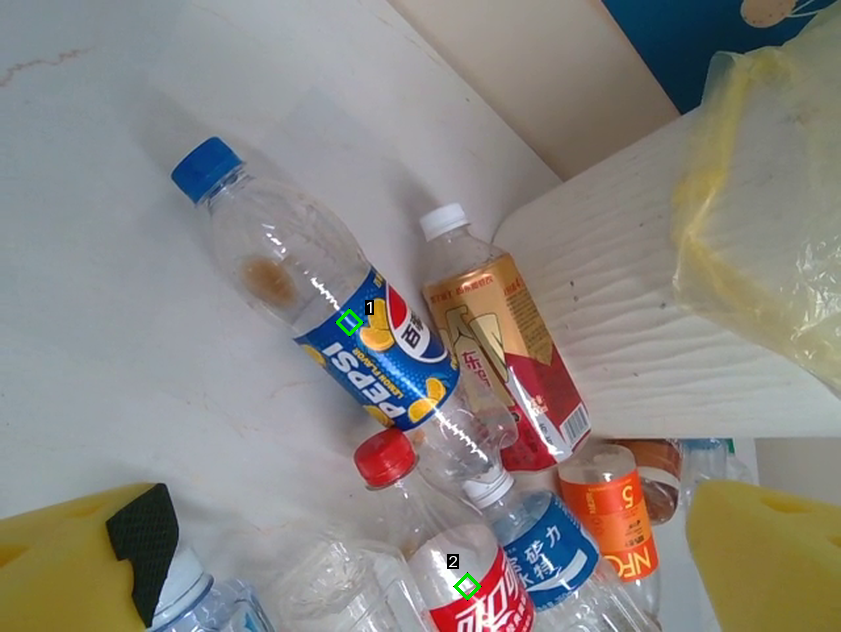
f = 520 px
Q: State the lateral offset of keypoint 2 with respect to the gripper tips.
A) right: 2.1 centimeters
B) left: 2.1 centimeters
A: A) right: 2.1 centimeters
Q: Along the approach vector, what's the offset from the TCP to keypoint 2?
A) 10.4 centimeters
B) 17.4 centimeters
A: A) 10.4 centimeters
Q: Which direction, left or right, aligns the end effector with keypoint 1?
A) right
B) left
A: B) left
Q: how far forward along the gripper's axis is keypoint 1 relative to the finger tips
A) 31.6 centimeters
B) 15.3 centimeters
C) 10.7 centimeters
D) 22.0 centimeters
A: B) 15.3 centimeters
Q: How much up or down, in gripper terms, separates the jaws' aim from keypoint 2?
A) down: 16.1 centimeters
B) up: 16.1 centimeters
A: A) down: 16.1 centimeters
